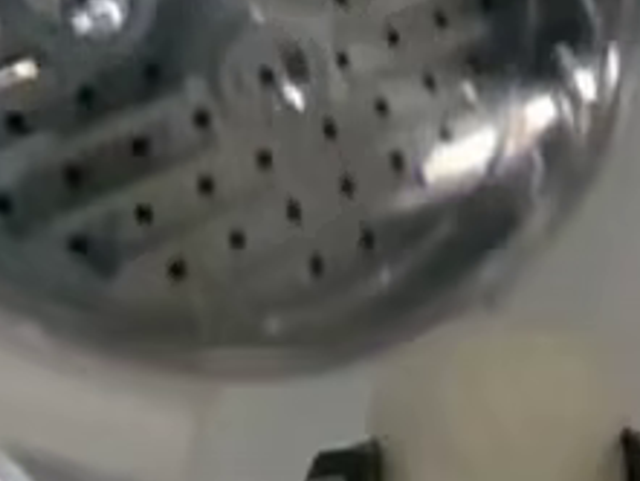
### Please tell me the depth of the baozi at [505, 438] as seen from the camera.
About 0.230 m.

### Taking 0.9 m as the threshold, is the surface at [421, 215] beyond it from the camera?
no

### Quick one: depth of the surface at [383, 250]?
The camera is 0.383 m from the surface at [383, 250].

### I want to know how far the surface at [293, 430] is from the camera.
Estimated at 0.528 m.

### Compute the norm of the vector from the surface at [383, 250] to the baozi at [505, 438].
I'd say 0.161 m.

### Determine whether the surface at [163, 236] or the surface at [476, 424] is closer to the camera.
I'd say the surface at [476, 424].

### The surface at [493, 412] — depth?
The depth is 0.231 m.

